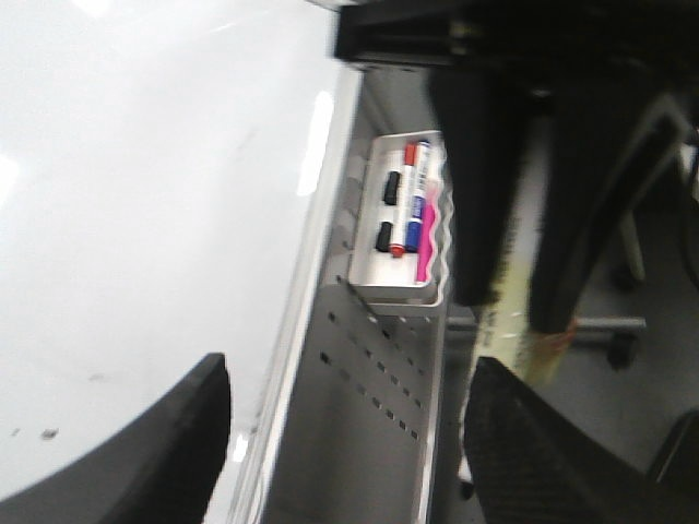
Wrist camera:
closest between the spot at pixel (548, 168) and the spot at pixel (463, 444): spot at pixel (463, 444)
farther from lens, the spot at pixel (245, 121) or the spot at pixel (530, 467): spot at pixel (245, 121)
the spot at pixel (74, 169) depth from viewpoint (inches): 13.9
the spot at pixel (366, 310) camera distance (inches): 22.7
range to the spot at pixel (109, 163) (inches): 14.3
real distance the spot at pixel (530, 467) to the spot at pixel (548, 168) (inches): 3.4
